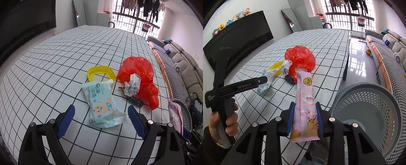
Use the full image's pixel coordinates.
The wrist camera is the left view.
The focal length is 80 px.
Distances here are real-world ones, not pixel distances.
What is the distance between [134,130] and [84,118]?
0.361ft

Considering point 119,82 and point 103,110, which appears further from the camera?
point 119,82

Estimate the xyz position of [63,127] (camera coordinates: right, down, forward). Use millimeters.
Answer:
(-42, 47, 69)

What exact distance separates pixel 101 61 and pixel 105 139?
0.24 meters

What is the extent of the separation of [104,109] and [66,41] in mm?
453

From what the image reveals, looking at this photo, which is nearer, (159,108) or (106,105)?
(106,105)

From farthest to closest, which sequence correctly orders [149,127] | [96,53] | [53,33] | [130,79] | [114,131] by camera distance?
[53,33] > [96,53] > [130,79] > [114,131] > [149,127]

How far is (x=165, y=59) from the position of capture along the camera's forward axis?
110.9 cm

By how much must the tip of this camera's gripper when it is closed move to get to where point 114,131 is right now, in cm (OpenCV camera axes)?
(2.6, 5.8, 0.3)

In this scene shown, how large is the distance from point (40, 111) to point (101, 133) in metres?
0.15

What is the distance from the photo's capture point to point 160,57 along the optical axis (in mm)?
1122

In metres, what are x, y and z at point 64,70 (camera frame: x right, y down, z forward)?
(-0.118, -0.045, 0.226)

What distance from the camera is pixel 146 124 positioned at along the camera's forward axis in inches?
2.62

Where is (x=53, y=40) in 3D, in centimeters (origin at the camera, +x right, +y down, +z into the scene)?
(-35.4, -32.8, 42.1)

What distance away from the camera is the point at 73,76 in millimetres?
214

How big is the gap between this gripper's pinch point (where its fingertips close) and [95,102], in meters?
0.01

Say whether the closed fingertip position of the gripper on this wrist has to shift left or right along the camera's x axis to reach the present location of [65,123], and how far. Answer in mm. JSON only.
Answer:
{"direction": "left", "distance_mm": 43}

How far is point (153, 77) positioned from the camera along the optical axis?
24.9 centimetres

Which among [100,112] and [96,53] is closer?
[100,112]

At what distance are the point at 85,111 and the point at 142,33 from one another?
4021 millimetres

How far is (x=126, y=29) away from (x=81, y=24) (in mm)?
2377

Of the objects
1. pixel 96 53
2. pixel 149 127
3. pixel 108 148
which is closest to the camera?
pixel 149 127

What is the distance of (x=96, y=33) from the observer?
518 mm

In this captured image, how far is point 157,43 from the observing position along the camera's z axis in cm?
180.6

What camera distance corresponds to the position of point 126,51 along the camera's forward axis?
0.35m

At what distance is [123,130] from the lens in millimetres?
135

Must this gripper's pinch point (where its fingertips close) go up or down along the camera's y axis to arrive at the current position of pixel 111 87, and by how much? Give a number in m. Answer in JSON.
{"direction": "up", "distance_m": 0.027}
